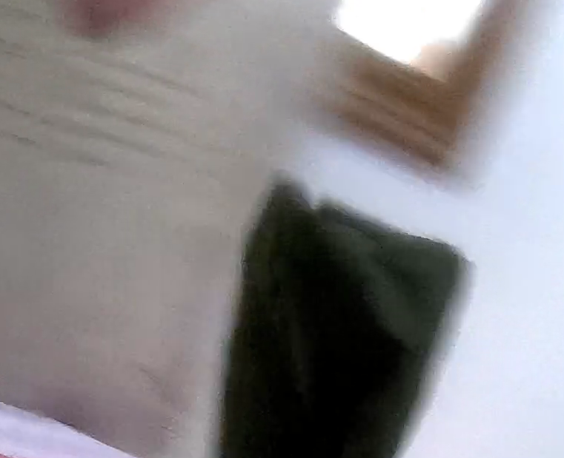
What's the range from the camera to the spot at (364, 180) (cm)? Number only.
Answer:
43.0
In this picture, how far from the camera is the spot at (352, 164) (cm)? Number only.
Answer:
42.7
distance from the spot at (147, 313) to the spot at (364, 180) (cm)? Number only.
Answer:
19.7
